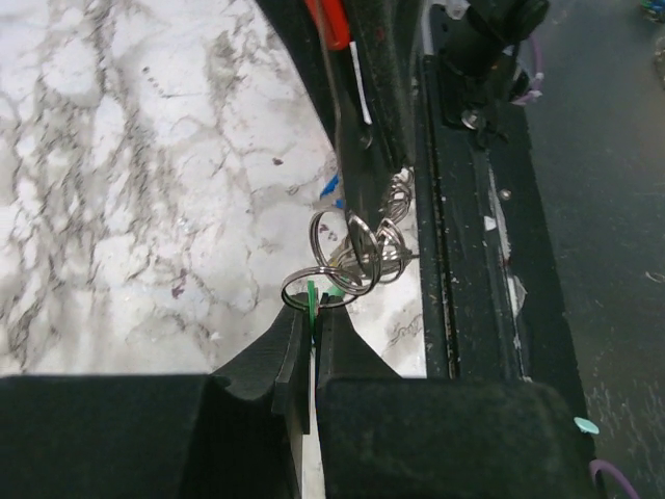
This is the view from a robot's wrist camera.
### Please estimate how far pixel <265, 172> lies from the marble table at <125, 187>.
0.120m

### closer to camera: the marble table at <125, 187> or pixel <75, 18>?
the marble table at <125, 187>

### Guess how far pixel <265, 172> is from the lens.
0.380m

